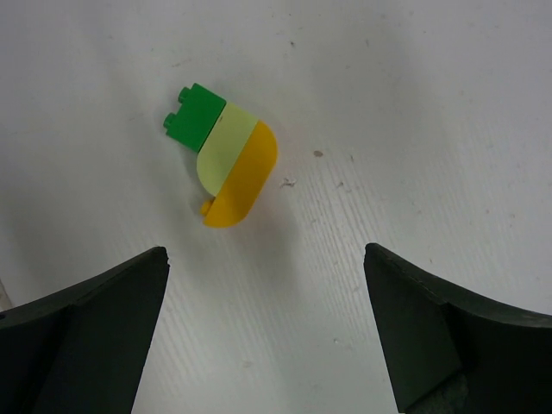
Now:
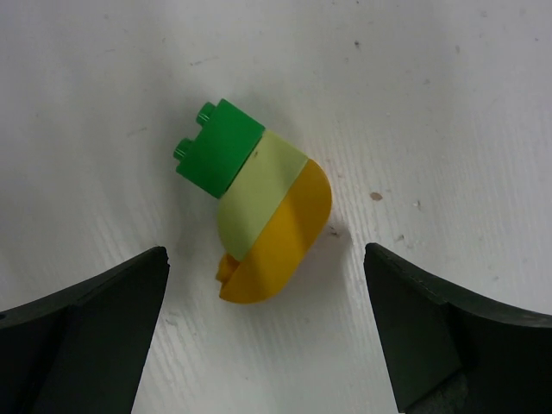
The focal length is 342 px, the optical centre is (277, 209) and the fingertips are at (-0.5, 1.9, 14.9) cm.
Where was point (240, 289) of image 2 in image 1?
[217, 216]
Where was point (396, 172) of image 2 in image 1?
[332, 135]
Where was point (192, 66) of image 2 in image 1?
[173, 67]
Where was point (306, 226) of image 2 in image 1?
[260, 167]
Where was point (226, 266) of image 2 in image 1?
[205, 203]
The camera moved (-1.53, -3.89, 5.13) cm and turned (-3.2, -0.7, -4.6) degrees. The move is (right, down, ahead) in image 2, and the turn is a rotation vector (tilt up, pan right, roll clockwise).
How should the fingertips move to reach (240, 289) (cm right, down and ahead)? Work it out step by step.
Match in image 1: (217, 216)
Lens distortion: small
Without the rotation = (217, 216) rotated by (3.2, 0.7, 4.6) degrees = (222, 192)
Shift in y = 192 − 289 = -97 px
Pixels from centre = 192 − 209 = -17 px
Depth = (focal length × move down − pixels from centre × move ahead) ÷ shift = (342 × (-3.89) − (-17) × 5.13) ÷ (-97) = (-1330.38 − (-87.21)) ÷ (-97) = -1243.17 ÷ (-97) = 12.8 cm
Right of the camera = (x − centre x) × depth ÷ focal length = (240 − 277) × 12.8 ÷ 342 = -1.4 cm
Down from the camera = (y − centre y) × depth ÷ focal length = (289 − 209) × 12.8 ÷ 342 = 3.0 cm
From the fingertips = (right, down, depth) − fingertips = (-1.4, 3.0, 12.8) − (-0.5, 1.9, 14.9) = (-0.9, 1.1, -2.1) cm
Between the fingers? yes
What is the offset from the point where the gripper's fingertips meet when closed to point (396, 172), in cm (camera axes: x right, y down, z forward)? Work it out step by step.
Match in image 1: (332, 135)
Lens distortion: small
Without the rotation = (332, 135) rotated by (3.2, 0.7, 4.6) degrees = (344, 119)
Shift in y = 119 − 172 = -53 px
Pixels from centre = 119 − 209 = -90 px
Depth = (focal length × move down − pixels from centre × move ahead) ÷ shift = (342 × (-3.89) − (-90) × 5.13) ÷ (-53) = (-1330.38 − (-461.7)) ÷ (-53) = -868.68 ÷ (-53) = 16.4 cm
Right of the camera = (x − centre x) × depth ÷ focal length = (396 − 277) × 16.4 ÷ 342 = 5.7 cm
Down from the camera = (y − centre y) × depth ÷ focal length = (172 − 209) × 16.4 ÷ 342 = -1.8 cm
From the fingertips = (right, down, depth) − fingertips = (5.7, -1.8, 16.4) − (-0.5, 1.9, 14.9) = (6.2, -3.7, 1.5) cm
Between the fingers? no
